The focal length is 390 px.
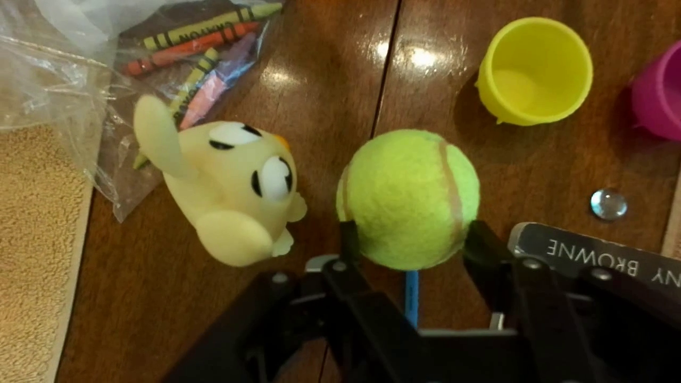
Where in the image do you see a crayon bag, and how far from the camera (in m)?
[175, 59], 0.231 m

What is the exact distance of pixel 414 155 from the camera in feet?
0.492

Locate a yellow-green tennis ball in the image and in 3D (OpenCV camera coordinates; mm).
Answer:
(409, 199), at (25, 2, 146)

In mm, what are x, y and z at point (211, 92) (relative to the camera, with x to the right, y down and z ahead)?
(-78, -60, 230)

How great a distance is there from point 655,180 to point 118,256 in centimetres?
33.0

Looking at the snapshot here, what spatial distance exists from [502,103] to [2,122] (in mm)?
254

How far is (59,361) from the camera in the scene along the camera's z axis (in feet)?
0.731

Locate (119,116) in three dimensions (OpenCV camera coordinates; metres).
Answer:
(-0.129, -0.045, 0.227)

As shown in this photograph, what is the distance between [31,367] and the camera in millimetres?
217

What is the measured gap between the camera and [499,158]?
24.2 centimetres

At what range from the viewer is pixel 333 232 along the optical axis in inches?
9.25

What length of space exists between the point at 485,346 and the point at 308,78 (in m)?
0.191

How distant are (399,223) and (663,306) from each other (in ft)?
0.263

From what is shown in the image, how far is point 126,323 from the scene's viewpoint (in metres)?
0.227

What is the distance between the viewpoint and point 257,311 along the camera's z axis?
4.02 inches

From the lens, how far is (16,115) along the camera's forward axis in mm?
193

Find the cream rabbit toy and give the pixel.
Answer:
[234, 186]

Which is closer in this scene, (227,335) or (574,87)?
(227,335)

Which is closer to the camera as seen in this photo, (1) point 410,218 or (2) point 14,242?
(1) point 410,218

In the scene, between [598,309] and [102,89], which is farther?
[102,89]
